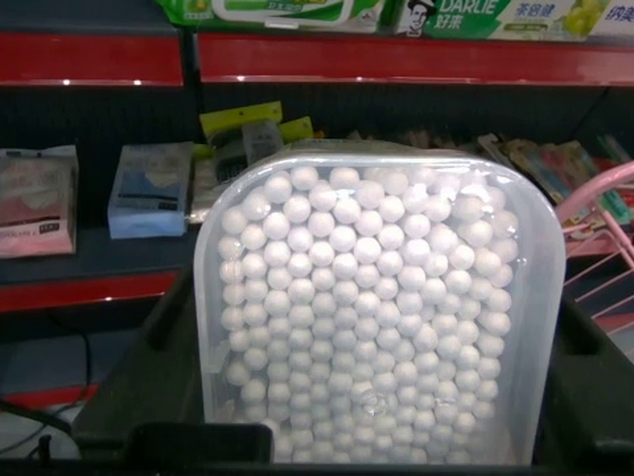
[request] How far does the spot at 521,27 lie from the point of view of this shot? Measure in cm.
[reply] The camera is 43.9 centimetres from the spot at 521,27.
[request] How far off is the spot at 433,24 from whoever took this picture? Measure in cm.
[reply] It's about 41.6 centimetres away.
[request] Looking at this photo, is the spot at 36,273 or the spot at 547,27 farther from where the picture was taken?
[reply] The more distant is the spot at 36,273.
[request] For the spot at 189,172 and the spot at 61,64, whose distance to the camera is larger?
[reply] The spot at 189,172 is deeper.
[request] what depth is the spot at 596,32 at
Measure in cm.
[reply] I'd say 46.6 centimetres.
